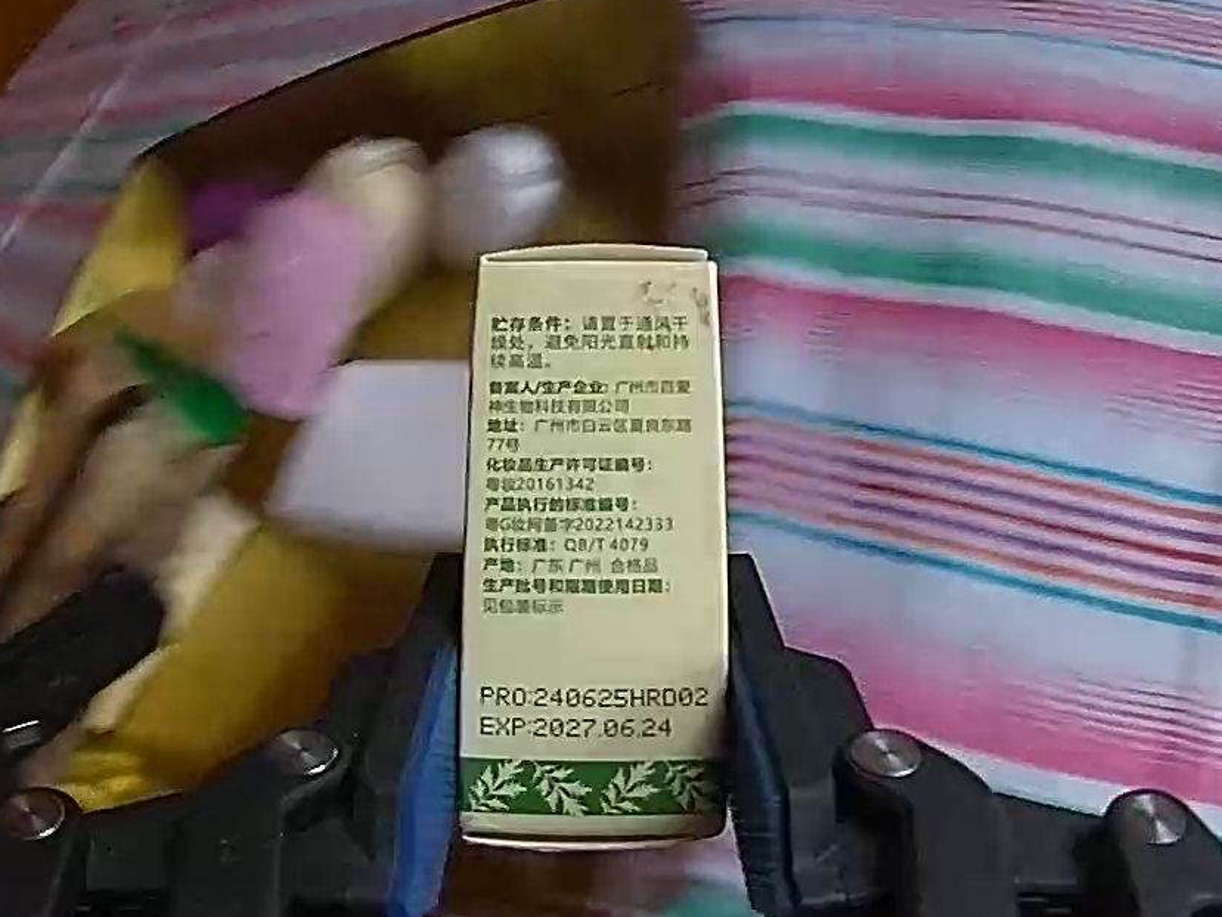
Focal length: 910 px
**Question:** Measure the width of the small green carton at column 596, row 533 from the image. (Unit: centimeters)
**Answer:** I'd put it at 3.0 cm.

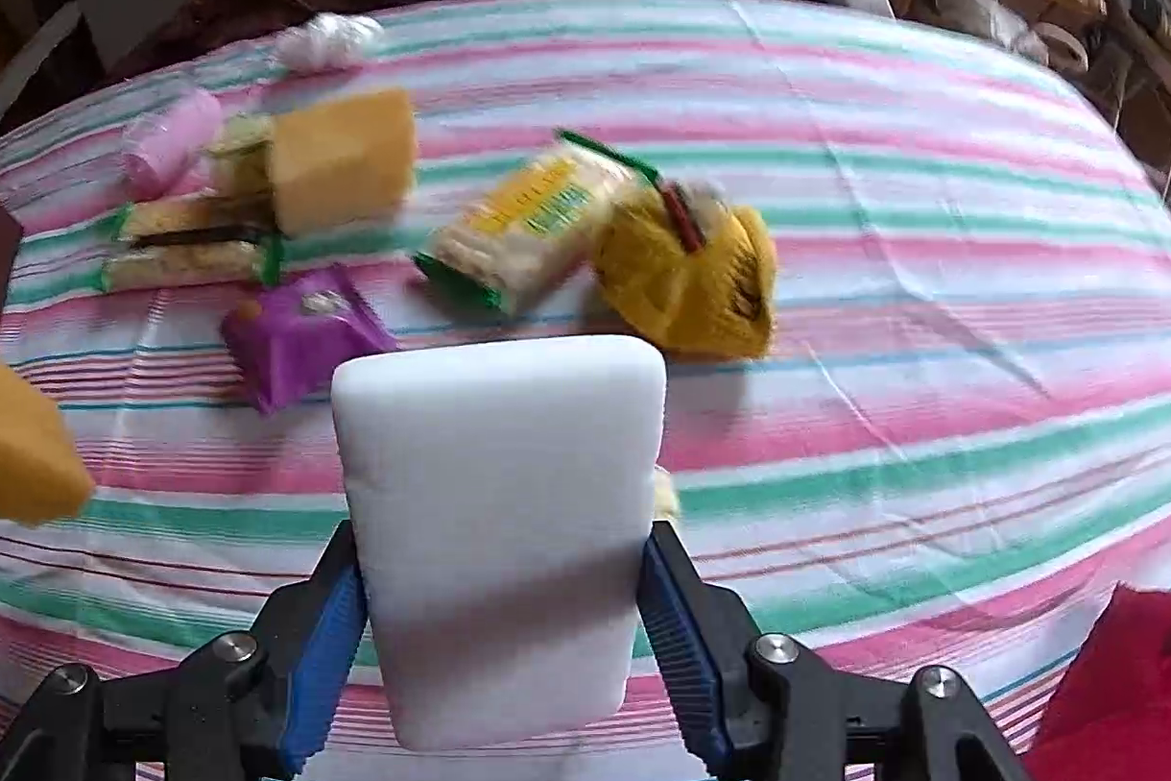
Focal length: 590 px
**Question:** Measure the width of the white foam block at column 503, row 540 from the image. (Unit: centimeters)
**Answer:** I'd put it at 5.6 cm.

